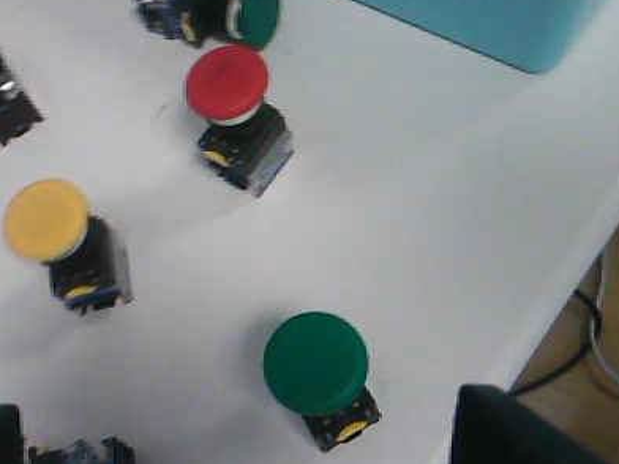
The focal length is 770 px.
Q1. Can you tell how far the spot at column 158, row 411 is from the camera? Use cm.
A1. roughly 35.5 cm

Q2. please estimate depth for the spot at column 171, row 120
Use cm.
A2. roughly 42.5 cm

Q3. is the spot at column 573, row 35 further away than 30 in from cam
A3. no

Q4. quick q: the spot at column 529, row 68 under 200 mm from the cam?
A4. no

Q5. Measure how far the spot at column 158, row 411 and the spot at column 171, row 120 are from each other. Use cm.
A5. roughly 16.1 cm

